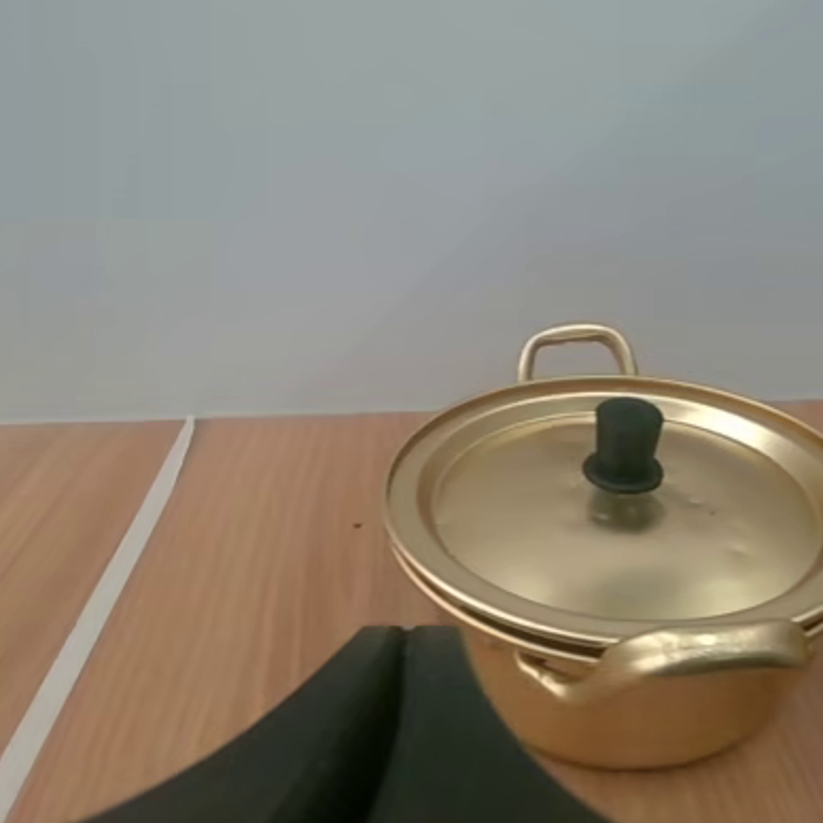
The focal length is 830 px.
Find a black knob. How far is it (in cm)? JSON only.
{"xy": [622, 467], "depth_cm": 27.8}
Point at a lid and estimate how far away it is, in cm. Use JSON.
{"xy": [679, 508], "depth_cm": 27.1}
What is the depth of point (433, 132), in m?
0.419
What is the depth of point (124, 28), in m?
0.385
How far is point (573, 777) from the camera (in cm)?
27.0
